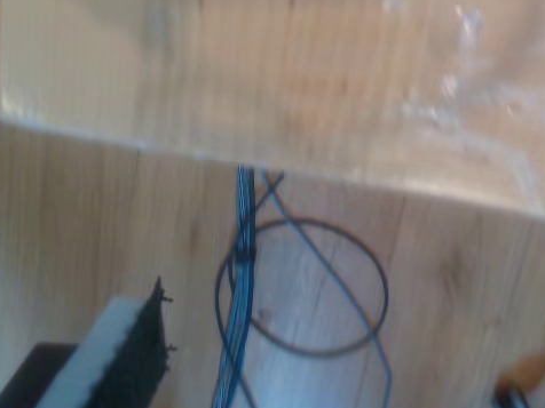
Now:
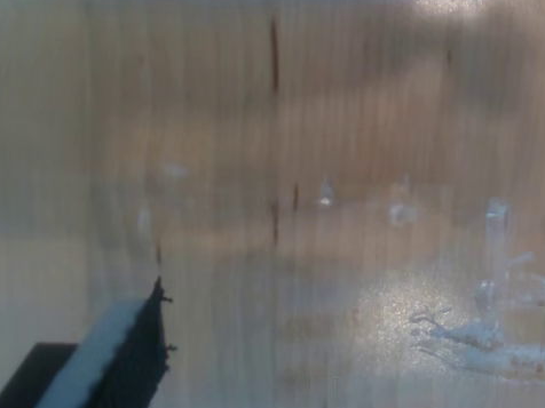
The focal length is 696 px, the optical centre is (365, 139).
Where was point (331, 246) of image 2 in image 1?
[334, 21]
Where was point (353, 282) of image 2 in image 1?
[347, 55]
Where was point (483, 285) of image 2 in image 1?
[451, 78]
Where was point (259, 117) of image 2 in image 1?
out of view
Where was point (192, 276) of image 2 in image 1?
[224, 22]
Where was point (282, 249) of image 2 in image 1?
[295, 15]
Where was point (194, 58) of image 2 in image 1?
out of view
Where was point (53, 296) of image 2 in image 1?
[116, 16]
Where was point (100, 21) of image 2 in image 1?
out of view
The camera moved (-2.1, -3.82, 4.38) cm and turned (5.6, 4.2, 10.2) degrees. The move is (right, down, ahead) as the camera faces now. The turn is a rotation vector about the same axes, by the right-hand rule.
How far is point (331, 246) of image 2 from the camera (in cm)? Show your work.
Same point in image 1: (334, 21)
Lens distortion: small
Without the rotation = (334, 21) rotated by (-5.6, -4.2, -10.2) degrees = (269, 101)
Disparity in y = 101 - 246 = -145 px
Pixels from centre = 101 - 139 = -38 px
Depth = (focal length * move down - pixels from centre * move ahead) / disparity = (696 * (-3.82) - (-38) * 4.38) / (-145) = (-2658.72 - (-166.44)) / (-145) = -2492.28 / (-145) = 17.2 cm
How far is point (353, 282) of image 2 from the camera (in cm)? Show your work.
Same point in image 1: (347, 55)
Lens distortion: small
Without the rotation = (347, 55) rotated by (-5.6, -4.2, -10.2) degrees = (288, 132)
Disparity in y = 132 - 282 = -150 px
Pixels from centre = 132 - 139 = -7 px
Depth = (focal length * move down - pixels from centre * move ahead) / disparity = (696 * (-3.82) - (-7) * 4.38) / (-150) = (-2658.72 - (-30.66)) / (-150) = -2628.06 / (-150) = 17.5 cm
